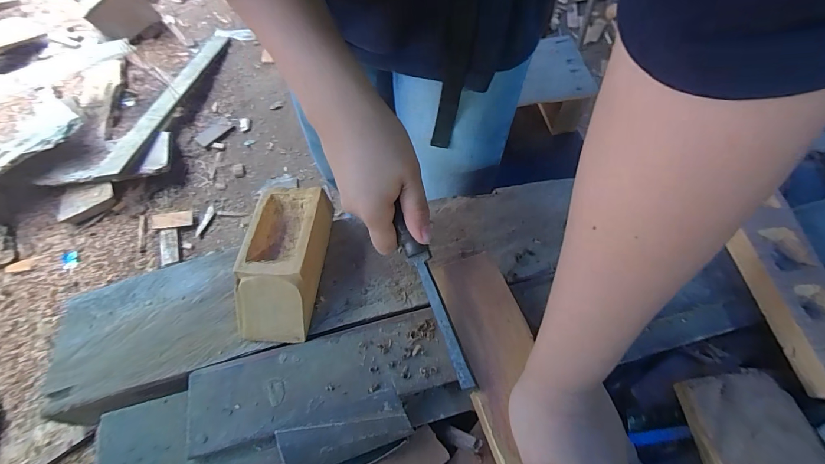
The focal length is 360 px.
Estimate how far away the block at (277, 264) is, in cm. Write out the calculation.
Edge pixels: (296, 188), (261, 341)
True size ≈ 15.2 cm
Size in the image = √((296 - 261)² + (341 - 188)²) = 157 px
Depth = focal length × true size / size in the image = 360 × 15.2 / 157 = 34.9 cm
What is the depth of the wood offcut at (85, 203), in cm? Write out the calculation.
Edge pixels: (57, 210), (115, 200)
True size ≈ 18.1 cm
Size in the image = √((115 - 57)² + (210 - 200)²) = 59 px
Depth = focal length × true size / size in the image = 360 × 18.1 / 59 = 110.4 cm
